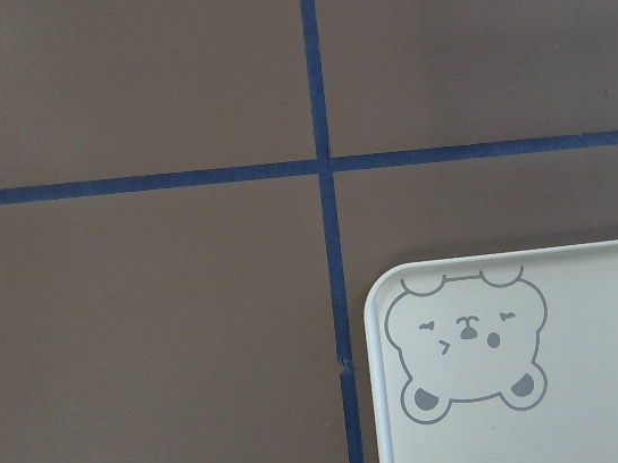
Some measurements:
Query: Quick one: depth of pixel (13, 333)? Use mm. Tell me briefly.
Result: Pixel (13, 333) sits 347 mm from the camera.
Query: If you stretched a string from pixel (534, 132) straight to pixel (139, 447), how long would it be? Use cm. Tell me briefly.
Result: The Euclidean distance from pixel (534, 132) to pixel (139, 447) measures 34 cm.
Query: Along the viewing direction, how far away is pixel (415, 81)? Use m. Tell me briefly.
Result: From where the picture was taken, pixel (415, 81) is about 0.36 m away.
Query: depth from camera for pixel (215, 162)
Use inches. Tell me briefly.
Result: The z-distance from the camera to pixel (215, 162) is 14 in.
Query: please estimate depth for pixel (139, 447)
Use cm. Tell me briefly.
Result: From the lens, pixel (139, 447) is about 35 cm away.
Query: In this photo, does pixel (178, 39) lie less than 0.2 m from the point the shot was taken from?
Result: no
